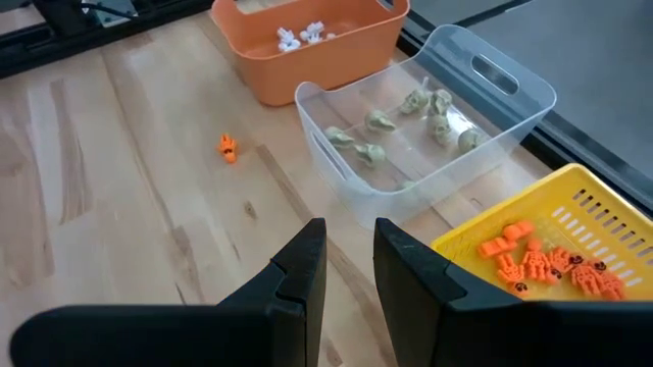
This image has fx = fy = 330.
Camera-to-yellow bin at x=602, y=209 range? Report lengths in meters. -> Around 0.257 m
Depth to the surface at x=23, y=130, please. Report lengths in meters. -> Around 0.387 m
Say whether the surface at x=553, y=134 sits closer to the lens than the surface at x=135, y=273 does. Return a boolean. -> False
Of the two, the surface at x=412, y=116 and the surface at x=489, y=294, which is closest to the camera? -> The surface at x=489, y=294
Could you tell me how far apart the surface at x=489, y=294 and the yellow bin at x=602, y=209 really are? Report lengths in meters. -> Around 0.270 m
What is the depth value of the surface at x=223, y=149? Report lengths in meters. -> Around 0.347 m
